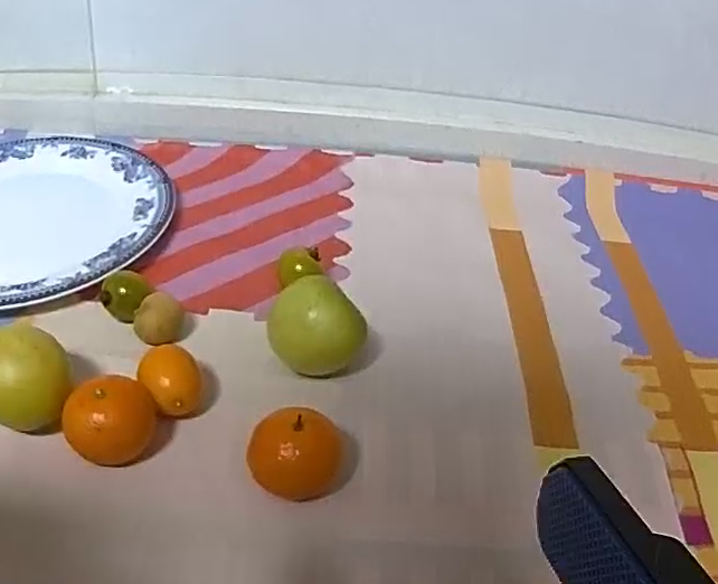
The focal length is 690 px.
Query: What's the distance from my viewpoint to the spot at [100, 178]?
1. 32.6cm
2. 47.7cm
Result: 2. 47.7cm
Query: Which is further off, the green apple at [314, 326] or the large yellow-green fruit at [20, 377]?
1. the large yellow-green fruit
2. the green apple
Result: 2. the green apple
Query: At what distance from the camera does the spot at [10, 10] appear?
1. 77.3cm
2. 47.0cm
3. 28.5cm
Result: 2. 47.0cm
Query: How do the spot at [500, 459] and the spot at [612, 104] compare, which is closer to the camera?
1. the spot at [612, 104]
2. the spot at [500, 459]
Result: 2. the spot at [500, 459]
Query: Need the closer of the spot at [63, 423] and the spot at [453, 322] to the camera.
1. the spot at [453, 322]
2. the spot at [63, 423]
Result: 2. the spot at [63, 423]
Query: Work out how far the spot at [181, 523] is from the camera's viewpoint.
1. 38.2cm
2. 27.2cm
3. 13.8cm
4. 19.4cm
Result: 2. 27.2cm
Query: What's the distance between the large yellow-green fruit at [20, 377] and the green apple at [314, 326]?
1. 13.9cm
2. 8.2cm
Result: 1. 13.9cm
